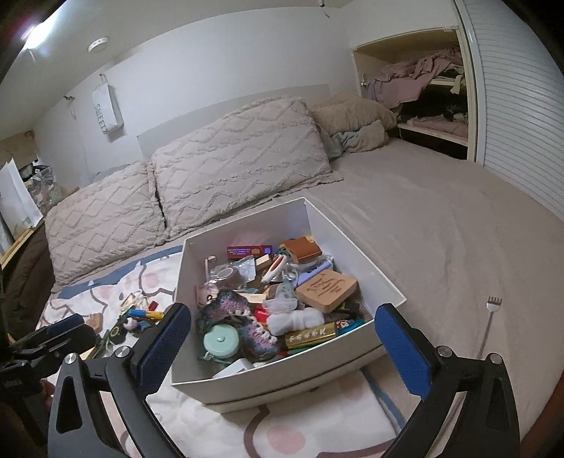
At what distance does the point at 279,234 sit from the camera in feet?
1.512

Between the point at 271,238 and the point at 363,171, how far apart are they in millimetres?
525

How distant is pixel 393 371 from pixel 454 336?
114 millimetres

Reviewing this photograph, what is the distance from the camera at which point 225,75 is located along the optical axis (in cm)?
88.9

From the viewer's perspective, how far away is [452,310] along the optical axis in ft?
0.860

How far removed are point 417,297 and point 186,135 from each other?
90.8 centimetres

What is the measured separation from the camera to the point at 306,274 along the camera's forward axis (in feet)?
1.160

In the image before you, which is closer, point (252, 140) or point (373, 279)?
point (373, 279)

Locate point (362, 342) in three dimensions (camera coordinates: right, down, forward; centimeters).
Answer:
(8.2, 10.5, 20.0)

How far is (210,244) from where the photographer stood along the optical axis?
42.9cm

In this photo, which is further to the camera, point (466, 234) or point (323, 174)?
point (323, 174)

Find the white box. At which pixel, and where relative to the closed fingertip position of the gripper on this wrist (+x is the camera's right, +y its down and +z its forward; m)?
(282, 373), offset (-0.003, 0.093, 0.057)

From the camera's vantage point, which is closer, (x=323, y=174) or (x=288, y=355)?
(x=288, y=355)

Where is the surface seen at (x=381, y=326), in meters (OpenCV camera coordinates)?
(0.049, 0.042, 0.096)

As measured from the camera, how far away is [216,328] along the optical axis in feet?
0.885

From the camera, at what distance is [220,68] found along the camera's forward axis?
2.811ft

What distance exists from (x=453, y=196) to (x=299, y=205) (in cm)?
48.3

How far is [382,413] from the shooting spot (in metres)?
0.172
